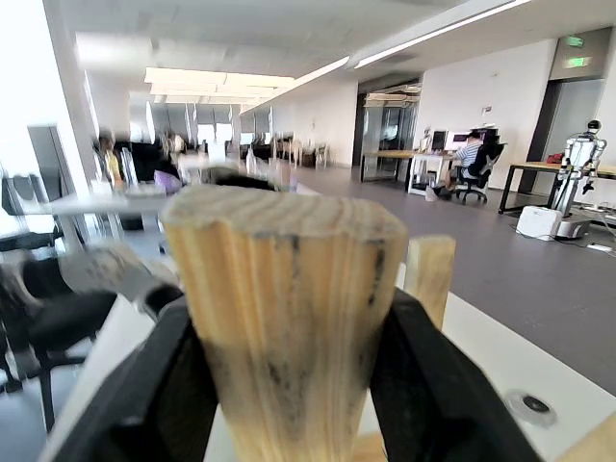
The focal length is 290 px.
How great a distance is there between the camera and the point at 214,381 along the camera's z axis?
72mm

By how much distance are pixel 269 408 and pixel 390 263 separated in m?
0.05

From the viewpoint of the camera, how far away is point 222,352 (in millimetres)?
67

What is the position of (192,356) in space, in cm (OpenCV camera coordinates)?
(-2.5, 2.2, 6.4)

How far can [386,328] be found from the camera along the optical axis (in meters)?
0.07

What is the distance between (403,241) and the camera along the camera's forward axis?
0.202 ft

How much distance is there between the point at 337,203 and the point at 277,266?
0.03m

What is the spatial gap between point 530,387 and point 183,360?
49.2 centimetres

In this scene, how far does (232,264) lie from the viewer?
0.06m

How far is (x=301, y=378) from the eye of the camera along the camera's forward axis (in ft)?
0.23

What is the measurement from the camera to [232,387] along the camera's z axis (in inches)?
2.83

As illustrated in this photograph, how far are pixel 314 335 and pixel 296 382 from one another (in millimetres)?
14

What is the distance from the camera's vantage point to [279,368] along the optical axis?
0.222 feet

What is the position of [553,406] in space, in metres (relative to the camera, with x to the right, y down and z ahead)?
(0.312, 0.188, 0.360)

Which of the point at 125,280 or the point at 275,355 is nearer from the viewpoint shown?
the point at 275,355

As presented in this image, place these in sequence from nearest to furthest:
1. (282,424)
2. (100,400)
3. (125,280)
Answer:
(100,400) → (282,424) → (125,280)

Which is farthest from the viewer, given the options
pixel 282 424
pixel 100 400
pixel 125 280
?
pixel 125 280

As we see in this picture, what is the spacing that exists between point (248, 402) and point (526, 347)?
54.2 centimetres

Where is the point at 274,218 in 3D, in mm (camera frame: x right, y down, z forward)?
(-6, -8, 62)

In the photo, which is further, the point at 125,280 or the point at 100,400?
the point at 125,280

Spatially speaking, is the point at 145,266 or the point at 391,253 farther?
the point at 145,266

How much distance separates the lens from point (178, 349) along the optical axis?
2.38 inches
